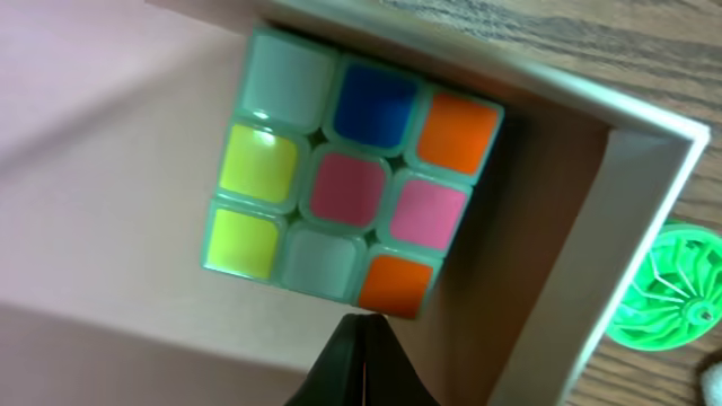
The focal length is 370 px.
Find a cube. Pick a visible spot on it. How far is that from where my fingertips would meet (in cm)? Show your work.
Where the fingertips would meet: pixel (356, 335), depth ≈ 9.5 cm
Cube: pixel (264, 156), depth ≈ 8.1 cm
Forward = object depth - fingertip depth = 8.1 - 9.5 = -1.4 cm
Right of the fingertips ≈ -2.0 cm
Down from the fingertips ≈ -4.5 cm
Total distance = √(forward² + right² + down²) = √((-1.4)² + (-2.0)² + (-4.5)²) = 5.1 cm
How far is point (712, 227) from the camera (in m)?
0.15
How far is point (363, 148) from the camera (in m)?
0.08
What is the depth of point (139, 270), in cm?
14.7
